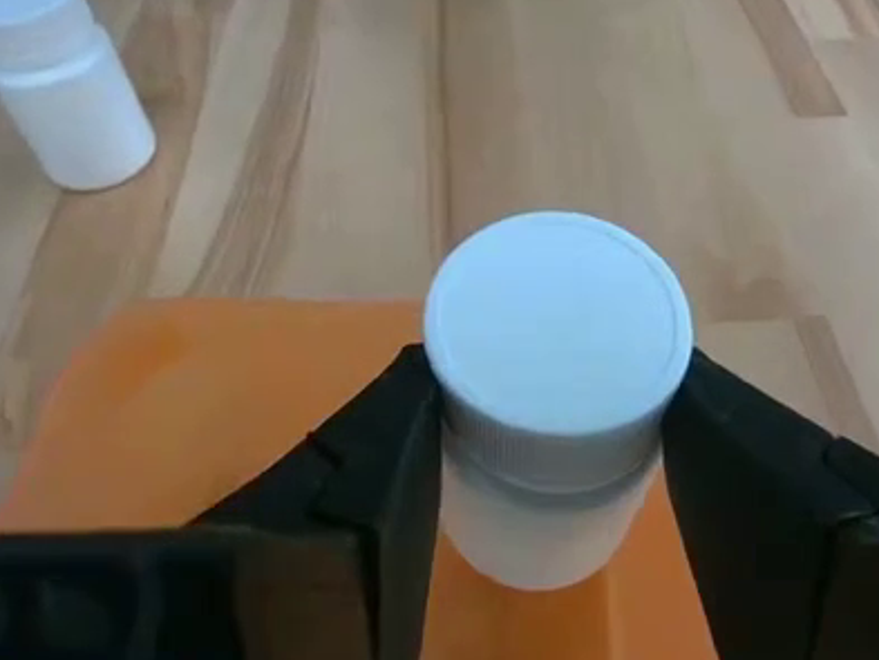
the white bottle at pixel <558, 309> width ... 0.03 metres
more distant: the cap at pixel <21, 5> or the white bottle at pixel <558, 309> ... the cap
